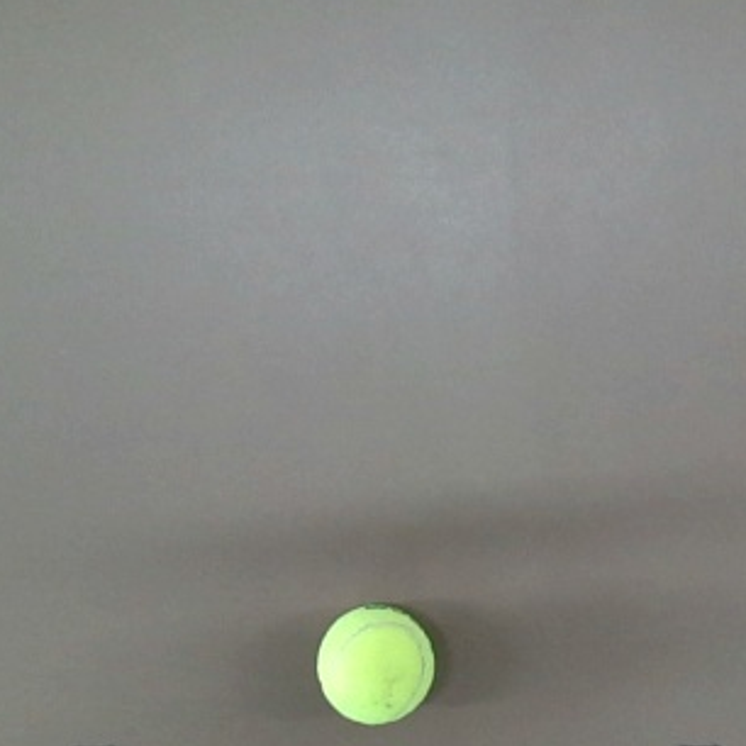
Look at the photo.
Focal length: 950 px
**Question:** Before I do anything, I need to know how wide the tennis ball is.
**Answer:** about 6.5 cm

**Question:** At what distance from the camera does the tennis ball appear?
**Answer:** about 52.8 cm

